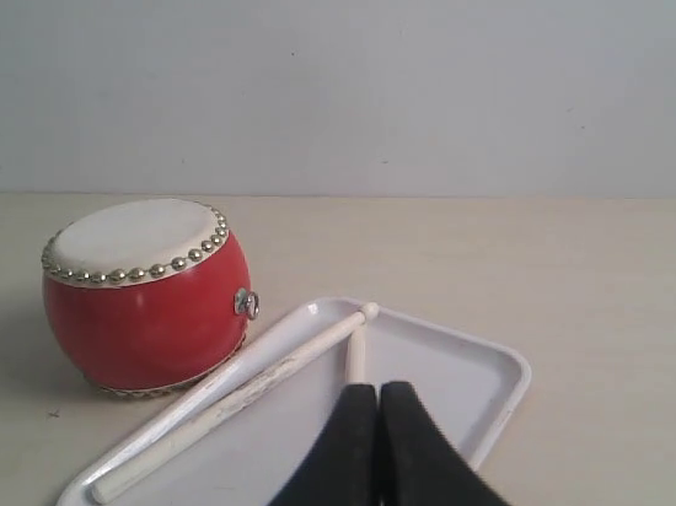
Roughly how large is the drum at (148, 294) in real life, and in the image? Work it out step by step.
Physical span ≈ 13.8 cm
Endpoints: (118, 205), (179, 385)
Span in the image = √((179 − 118)² + (385 − 205)²) = 190 px
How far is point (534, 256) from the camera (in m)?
0.564
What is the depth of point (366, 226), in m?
0.633
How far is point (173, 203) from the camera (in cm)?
44.3
